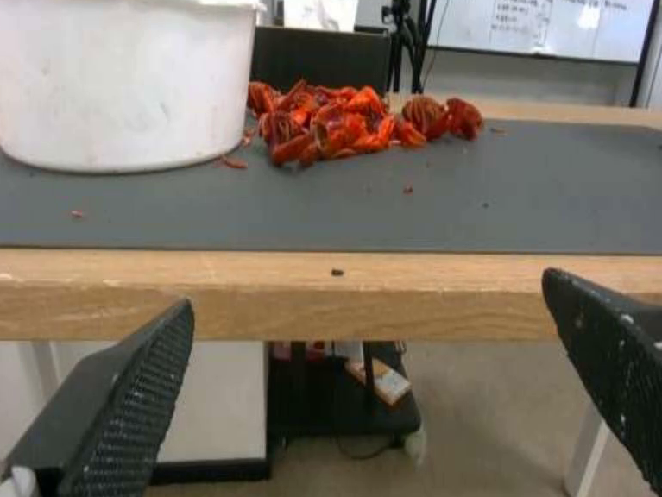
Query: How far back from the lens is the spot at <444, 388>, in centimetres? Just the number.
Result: 140
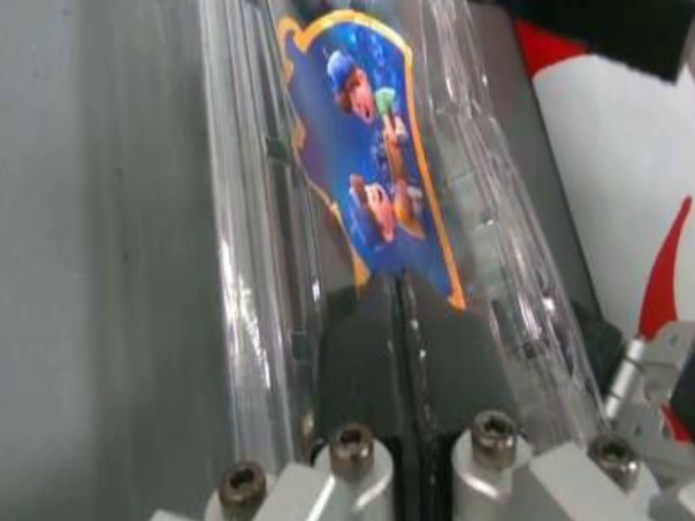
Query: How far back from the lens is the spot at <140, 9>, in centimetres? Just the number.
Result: 14
